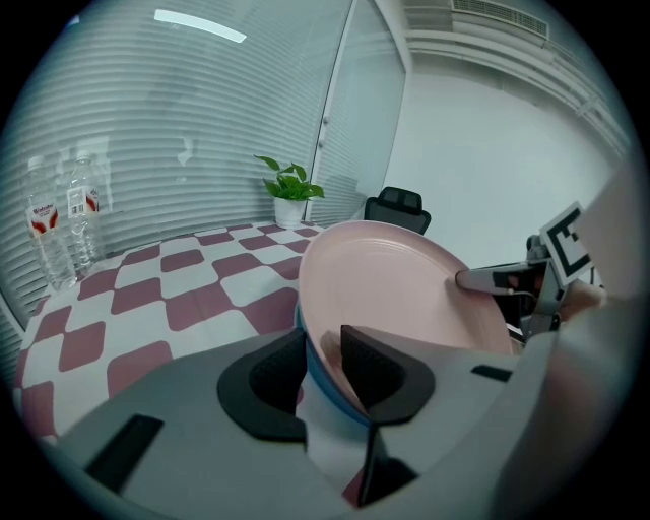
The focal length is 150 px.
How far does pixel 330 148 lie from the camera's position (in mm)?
628

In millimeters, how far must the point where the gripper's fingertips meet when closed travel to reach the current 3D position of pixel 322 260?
62

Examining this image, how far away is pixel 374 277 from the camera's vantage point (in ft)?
0.535

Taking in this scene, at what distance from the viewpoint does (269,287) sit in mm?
223

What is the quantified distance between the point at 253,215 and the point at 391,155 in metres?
1.491

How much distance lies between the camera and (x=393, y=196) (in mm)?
1100

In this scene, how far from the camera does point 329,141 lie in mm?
599

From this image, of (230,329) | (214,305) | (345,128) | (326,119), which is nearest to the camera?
(230,329)

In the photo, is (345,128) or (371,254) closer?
(371,254)

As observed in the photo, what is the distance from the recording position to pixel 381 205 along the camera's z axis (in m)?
1.145

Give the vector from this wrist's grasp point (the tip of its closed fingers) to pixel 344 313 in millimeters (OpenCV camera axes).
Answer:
(11, -2, 22)

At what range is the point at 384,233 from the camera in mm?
201

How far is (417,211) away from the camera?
102.4 centimetres

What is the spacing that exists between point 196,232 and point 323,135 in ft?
1.931

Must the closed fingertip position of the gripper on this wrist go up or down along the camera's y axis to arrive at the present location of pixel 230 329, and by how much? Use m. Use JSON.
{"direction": "down", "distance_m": 0.028}

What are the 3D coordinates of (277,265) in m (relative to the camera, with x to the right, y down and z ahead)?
(-0.086, 0.018, 0.283)

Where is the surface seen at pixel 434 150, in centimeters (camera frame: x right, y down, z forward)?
(108.5, -103.4, 111.9)

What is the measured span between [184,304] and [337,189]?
843 millimetres

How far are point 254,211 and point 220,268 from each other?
324 mm

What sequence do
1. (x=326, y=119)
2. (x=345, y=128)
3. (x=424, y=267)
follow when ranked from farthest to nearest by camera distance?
(x=345, y=128), (x=326, y=119), (x=424, y=267)

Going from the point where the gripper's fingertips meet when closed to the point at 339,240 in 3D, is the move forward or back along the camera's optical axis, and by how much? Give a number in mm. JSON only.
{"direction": "forward", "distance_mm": 58}

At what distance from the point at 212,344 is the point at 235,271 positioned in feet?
0.451

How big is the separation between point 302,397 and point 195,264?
267mm

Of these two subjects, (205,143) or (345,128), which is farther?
(345,128)

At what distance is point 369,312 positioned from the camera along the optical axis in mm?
140

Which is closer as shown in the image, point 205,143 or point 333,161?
point 205,143

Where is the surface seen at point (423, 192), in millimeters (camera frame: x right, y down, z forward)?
(993, -637, 1298)
